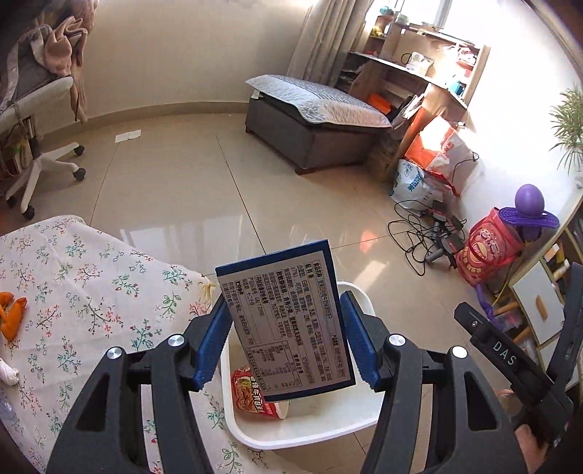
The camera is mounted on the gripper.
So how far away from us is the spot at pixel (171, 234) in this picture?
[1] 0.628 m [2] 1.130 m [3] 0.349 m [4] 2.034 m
1
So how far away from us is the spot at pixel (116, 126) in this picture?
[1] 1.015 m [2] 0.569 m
1
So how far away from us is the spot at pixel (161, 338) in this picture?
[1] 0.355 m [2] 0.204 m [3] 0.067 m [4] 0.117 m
2
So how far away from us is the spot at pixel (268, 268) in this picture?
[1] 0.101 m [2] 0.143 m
1
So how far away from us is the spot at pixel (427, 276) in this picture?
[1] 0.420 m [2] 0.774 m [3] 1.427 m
2
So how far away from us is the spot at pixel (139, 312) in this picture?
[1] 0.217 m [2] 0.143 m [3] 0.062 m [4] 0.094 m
1
